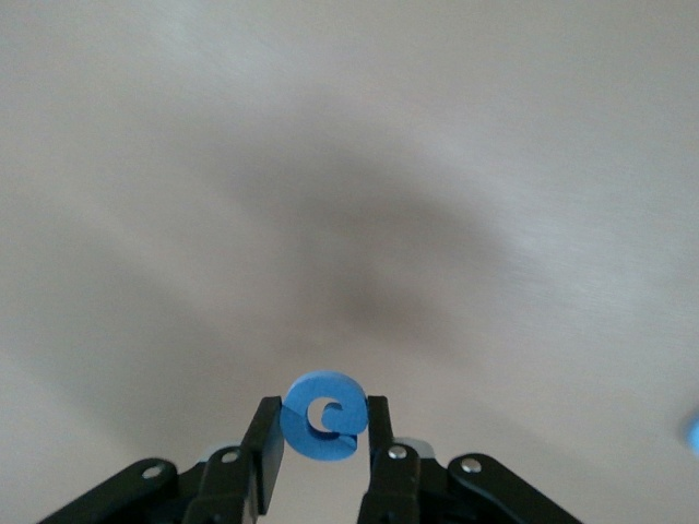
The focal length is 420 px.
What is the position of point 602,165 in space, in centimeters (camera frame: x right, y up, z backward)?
(12.4, 4.9, -20.8)

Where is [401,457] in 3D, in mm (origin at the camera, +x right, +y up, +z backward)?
(13, -52, -114)

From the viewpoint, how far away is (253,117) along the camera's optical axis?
246 mm

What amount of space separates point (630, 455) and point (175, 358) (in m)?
0.268

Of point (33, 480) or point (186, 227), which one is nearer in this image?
point (186, 227)

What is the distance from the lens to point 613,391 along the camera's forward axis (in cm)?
21.7

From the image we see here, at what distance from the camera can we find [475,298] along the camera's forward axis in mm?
228

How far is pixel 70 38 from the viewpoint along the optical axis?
269 millimetres

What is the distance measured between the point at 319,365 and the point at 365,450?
0.058m

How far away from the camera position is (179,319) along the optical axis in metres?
0.270

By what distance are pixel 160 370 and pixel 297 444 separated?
167mm

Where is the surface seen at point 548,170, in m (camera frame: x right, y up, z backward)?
(0.100, 0.047, -0.214)

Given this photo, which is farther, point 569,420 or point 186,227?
point 186,227

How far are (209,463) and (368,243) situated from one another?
14.9cm

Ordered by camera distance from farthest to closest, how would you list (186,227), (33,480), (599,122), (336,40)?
1. (33,480)
2. (186,227)
3. (336,40)
4. (599,122)

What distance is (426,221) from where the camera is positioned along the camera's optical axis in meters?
0.230

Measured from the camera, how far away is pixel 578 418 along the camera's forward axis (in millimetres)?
222

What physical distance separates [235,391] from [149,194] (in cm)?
13.6

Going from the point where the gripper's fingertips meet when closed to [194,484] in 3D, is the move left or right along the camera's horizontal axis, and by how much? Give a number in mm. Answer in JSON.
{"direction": "left", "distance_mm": 31}

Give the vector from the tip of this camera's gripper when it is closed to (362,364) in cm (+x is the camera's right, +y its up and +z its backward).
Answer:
(1.7, 0.1, -8.2)

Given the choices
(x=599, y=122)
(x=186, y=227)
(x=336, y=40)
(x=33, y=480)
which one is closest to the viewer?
(x=599, y=122)

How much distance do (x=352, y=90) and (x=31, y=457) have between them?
1.128ft

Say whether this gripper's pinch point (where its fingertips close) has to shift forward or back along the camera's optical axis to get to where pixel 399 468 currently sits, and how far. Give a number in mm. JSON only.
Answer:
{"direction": "back", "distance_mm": 55}

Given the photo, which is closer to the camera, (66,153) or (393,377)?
(393,377)

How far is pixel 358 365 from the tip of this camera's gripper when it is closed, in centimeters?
8.4

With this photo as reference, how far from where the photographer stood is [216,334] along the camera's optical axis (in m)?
0.265

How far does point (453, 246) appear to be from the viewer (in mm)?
228
